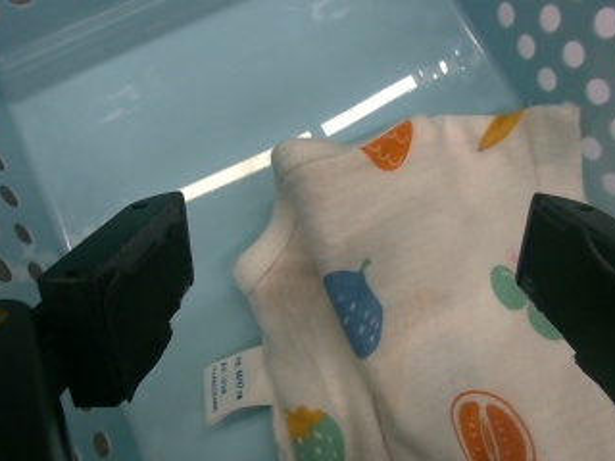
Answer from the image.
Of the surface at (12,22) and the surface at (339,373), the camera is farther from the surface at (12,22).
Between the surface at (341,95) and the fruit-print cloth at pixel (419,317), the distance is 0.096 m.
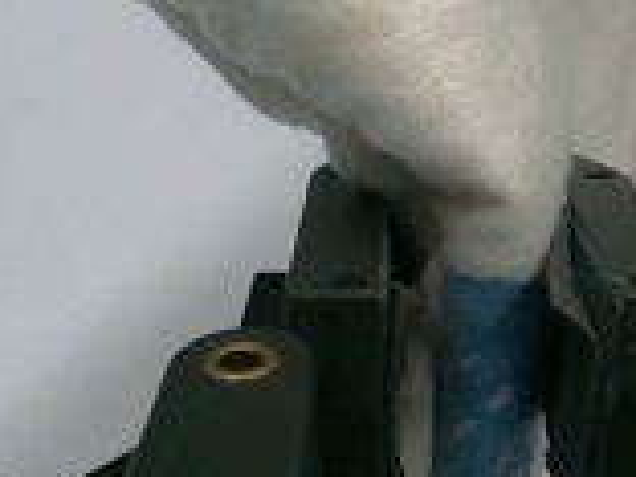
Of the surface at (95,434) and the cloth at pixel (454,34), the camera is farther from the surface at (95,434).
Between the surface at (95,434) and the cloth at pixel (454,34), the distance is 0.152 m.
